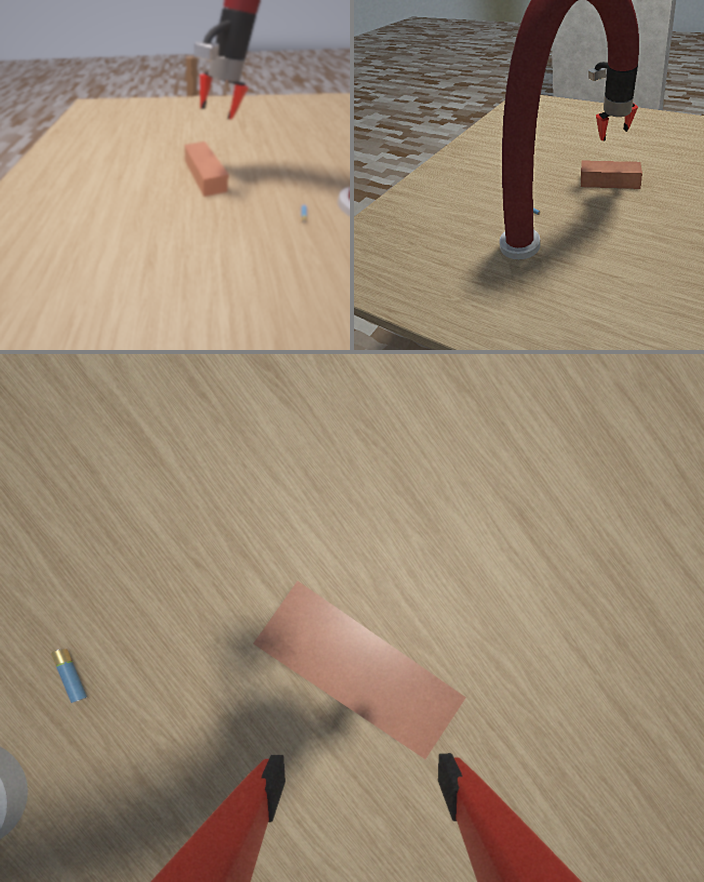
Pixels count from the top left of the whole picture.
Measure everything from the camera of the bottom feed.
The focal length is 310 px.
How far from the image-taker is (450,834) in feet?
0.94

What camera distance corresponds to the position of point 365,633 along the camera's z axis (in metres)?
0.23

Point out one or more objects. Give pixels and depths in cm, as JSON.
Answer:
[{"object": "battery", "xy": [68, 675], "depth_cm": 25.3}, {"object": "block", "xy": [360, 670], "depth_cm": 23.2}]

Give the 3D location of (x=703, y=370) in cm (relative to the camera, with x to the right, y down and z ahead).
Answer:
(35.0, -24.7, 31.0)

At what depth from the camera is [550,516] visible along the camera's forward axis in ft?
0.97

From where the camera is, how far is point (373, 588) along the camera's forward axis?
0.927 ft

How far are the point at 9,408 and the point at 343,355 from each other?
286 millimetres

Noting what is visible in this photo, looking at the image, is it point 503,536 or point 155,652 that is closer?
point 155,652

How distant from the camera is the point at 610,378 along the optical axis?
0.993ft

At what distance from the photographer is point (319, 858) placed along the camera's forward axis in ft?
0.91

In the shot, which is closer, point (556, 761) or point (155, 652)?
point (155, 652)

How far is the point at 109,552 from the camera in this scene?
265mm

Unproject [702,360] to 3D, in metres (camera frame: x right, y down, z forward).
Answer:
(0.349, -0.257, 0.310)

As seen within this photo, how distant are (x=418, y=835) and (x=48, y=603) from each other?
0.38 m

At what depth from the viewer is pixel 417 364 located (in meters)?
0.29

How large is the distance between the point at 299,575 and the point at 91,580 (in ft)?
0.57

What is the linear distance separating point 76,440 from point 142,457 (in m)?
0.05
